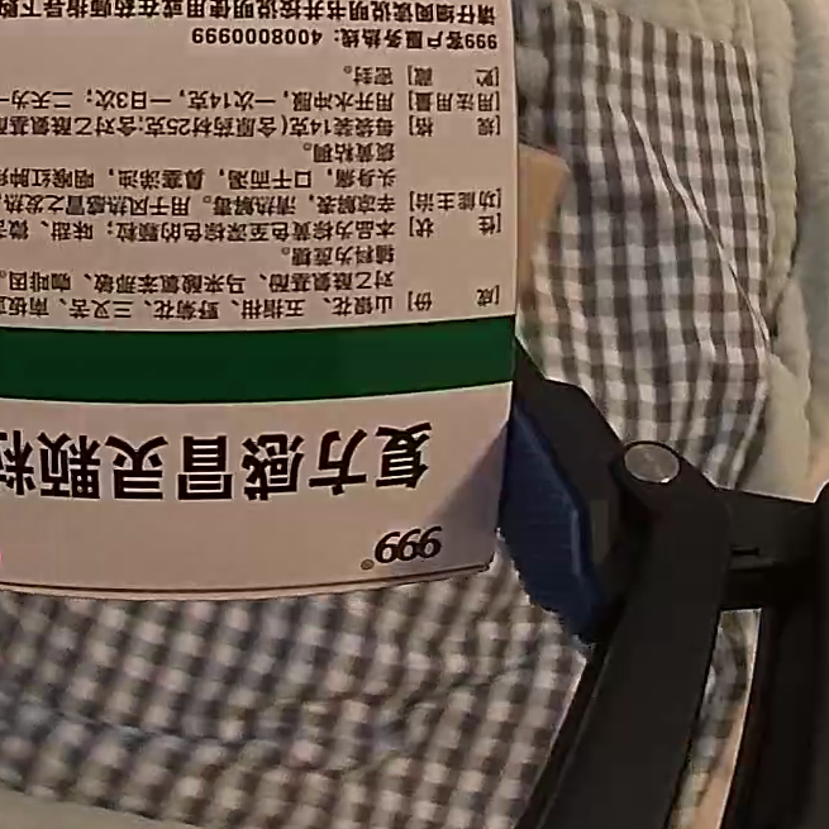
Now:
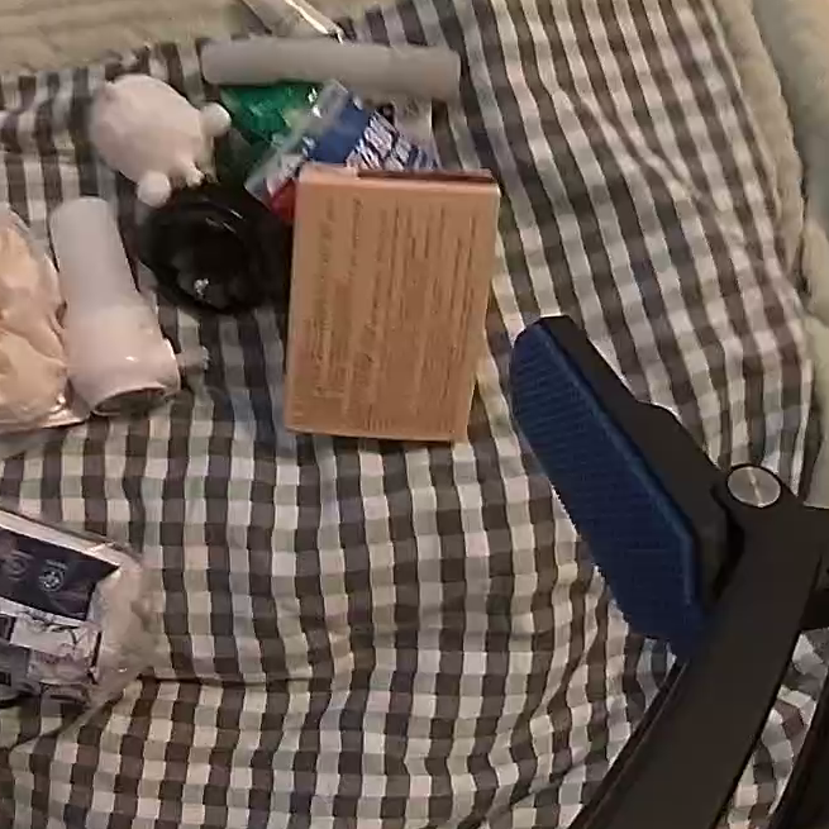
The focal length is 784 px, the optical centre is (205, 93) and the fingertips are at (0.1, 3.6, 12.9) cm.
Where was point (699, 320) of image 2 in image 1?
[687, 322]
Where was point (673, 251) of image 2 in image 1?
[680, 263]
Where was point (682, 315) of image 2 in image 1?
[675, 315]
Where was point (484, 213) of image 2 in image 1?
[544, 189]
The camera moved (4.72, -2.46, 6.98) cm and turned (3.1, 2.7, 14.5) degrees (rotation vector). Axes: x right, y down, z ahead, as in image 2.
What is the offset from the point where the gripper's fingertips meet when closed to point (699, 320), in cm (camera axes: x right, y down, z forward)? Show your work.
Match in image 1: (687, 322)
Lens distortion: too large to triangulate
Depth by eye ≈ 27.7 cm
Right of the camera ≈ 21.2 cm
Down from the camera ≈ 9.8 cm
Offset = (right, down, depth) - fingertips = (21.2, 9.8, 27.7) - (0.1, 3.6, 12.9) = (21.1, 6.2, 14.8) cm
Is that point where the fingertips would close? no
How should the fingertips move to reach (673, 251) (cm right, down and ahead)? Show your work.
Match in image 1: (680, 263)
Lens distortion: too large to triangulate
Depth by eye ≈ 29.7 cm
Right of the camera ≈ 20.7 cm
Down from the camera ≈ 7.0 cm
Offset = (right, down, depth) - fingertips = (20.7, 7.0, 29.7) - (0.1, 3.6, 12.9) = (20.6, 3.4, 16.8) cm
Is that point where the fingertips would close? no
